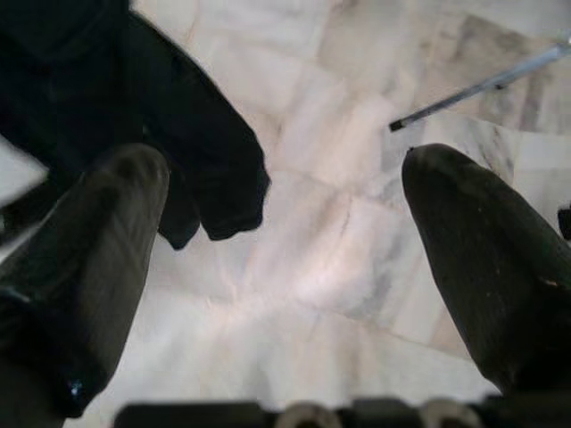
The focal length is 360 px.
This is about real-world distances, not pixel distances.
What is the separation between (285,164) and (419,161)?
69.8 cm

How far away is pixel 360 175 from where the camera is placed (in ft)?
2.738

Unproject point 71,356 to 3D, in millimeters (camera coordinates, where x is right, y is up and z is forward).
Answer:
(-45, -30, 75)

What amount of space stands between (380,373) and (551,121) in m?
0.851

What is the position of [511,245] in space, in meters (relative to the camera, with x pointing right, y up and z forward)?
(0.038, -0.006, 0.062)

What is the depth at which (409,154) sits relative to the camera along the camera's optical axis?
0.109 m

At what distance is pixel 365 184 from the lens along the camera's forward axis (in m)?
0.836

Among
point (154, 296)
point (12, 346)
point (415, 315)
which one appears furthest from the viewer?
point (415, 315)

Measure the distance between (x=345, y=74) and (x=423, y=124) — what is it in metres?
0.231

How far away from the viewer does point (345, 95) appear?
2.759ft

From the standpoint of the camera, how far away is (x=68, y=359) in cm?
7.5

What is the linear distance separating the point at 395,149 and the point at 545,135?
1.611 feet

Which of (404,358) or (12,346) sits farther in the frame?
(404,358)

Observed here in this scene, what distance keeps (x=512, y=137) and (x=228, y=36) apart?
782mm

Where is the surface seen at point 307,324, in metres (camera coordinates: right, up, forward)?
(0.041, -0.237, 0.762)

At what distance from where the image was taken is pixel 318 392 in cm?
75.6

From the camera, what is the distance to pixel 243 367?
713 millimetres

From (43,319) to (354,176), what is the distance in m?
0.793

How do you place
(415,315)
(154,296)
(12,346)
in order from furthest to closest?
(415,315), (154,296), (12,346)

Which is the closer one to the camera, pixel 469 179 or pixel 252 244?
pixel 469 179

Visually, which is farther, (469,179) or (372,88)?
(372,88)

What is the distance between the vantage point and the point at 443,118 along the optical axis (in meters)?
0.912

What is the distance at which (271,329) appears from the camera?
0.737 metres
